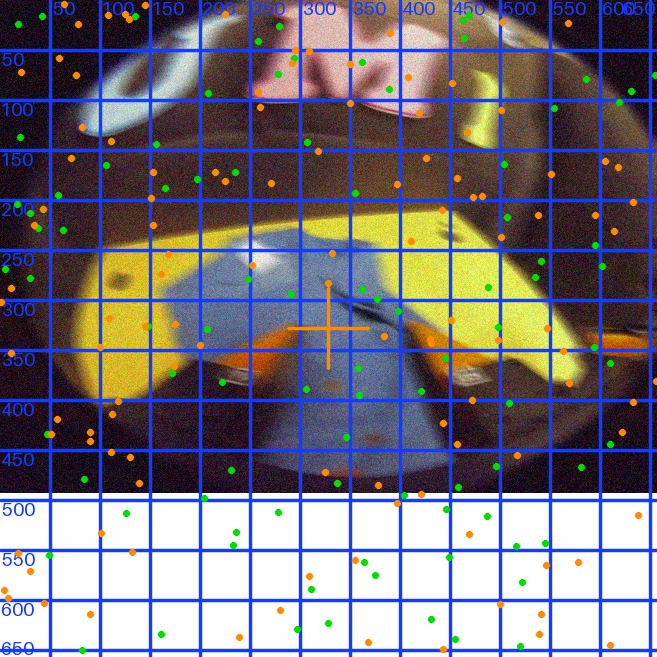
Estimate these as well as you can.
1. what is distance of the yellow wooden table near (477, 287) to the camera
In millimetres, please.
Around 403mm.
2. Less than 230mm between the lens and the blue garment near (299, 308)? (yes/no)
No.
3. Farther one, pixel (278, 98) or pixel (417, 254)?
Pixel (417, 254) is further away.
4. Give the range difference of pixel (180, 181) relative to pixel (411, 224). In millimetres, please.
About -206mm.
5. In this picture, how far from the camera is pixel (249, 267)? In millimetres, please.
The camera is 404mm from pixel (249, 267).
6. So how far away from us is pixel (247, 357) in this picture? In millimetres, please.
Roughly 95mm.
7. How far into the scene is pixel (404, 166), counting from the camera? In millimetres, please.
Close to 471mm.
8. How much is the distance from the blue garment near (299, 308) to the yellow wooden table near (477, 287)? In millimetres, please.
388mm
